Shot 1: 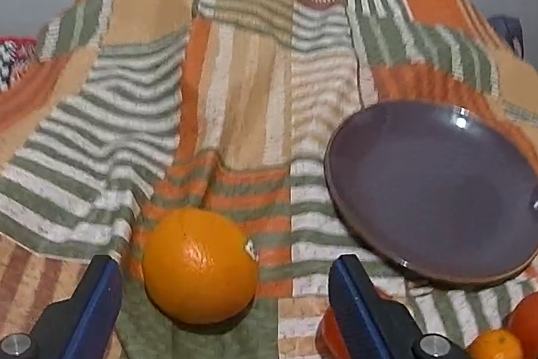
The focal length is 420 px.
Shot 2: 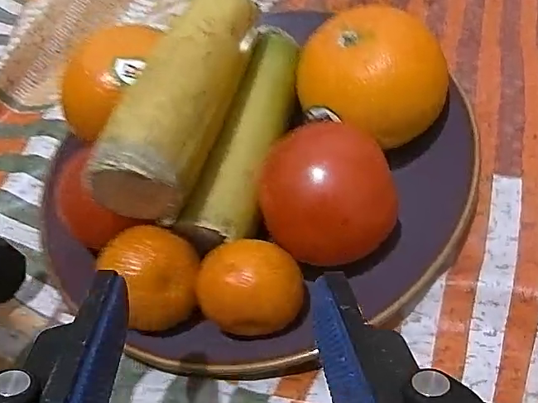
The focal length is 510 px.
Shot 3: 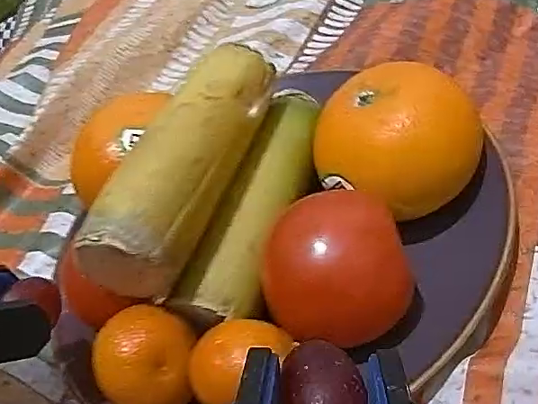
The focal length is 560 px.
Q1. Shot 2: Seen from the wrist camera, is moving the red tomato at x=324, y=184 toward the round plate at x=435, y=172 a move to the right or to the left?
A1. Right.

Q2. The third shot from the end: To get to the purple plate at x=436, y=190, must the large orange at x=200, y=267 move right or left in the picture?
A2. Right.

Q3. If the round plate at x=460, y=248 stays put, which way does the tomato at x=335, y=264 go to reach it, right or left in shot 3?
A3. Right.

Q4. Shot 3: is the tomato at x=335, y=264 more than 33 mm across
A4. Yes.

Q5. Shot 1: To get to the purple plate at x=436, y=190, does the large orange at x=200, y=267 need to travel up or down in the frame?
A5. Up.

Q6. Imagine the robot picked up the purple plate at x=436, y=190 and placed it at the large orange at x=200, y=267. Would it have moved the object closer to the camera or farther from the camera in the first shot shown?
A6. Closer.

